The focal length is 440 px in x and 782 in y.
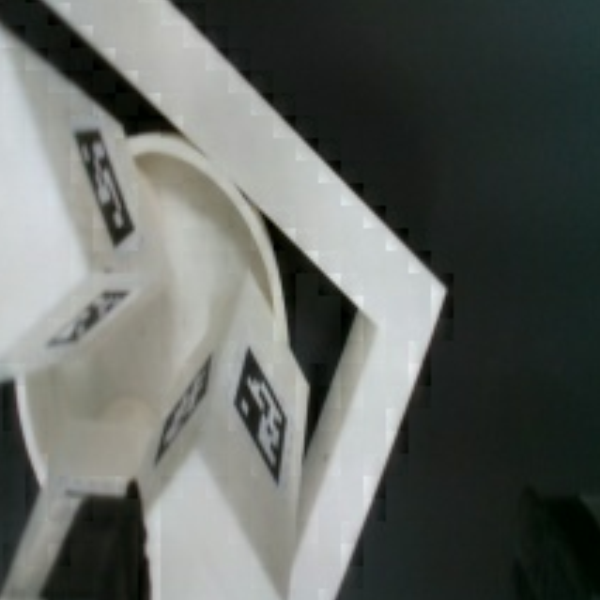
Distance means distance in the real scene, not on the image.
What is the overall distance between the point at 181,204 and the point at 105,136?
4.5 cm

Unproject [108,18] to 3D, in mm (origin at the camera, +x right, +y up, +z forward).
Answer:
(-65, 54, 151)

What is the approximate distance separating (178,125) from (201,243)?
0.035 metres

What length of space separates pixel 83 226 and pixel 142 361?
0.089 meters

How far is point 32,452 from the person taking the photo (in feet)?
0.569

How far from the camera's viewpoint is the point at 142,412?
7.52 inches

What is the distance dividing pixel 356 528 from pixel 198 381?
83mm

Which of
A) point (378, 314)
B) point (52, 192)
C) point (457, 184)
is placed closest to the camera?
point (52, 192)

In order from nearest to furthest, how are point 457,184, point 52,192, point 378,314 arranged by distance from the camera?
point 52,192
point 378,314
point 457,184

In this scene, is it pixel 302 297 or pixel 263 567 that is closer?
pixel 263 567

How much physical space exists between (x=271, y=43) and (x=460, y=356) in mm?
119

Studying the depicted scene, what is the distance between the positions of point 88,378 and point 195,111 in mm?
83

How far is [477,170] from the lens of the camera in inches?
7.90

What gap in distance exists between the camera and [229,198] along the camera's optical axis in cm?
17.8

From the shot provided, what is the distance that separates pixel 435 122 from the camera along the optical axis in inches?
7.72

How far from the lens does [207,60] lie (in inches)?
6.12

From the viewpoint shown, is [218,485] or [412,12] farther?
[412,12]

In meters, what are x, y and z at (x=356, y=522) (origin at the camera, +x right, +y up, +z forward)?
(0.023, -0.052, 0.186)

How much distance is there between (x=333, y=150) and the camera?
0.194 metres

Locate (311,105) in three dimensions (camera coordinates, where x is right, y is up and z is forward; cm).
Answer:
(0.5, 4.7, 19.0)

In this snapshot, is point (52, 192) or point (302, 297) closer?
point (52, 192)

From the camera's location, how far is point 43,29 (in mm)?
178

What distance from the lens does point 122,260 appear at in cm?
12.4
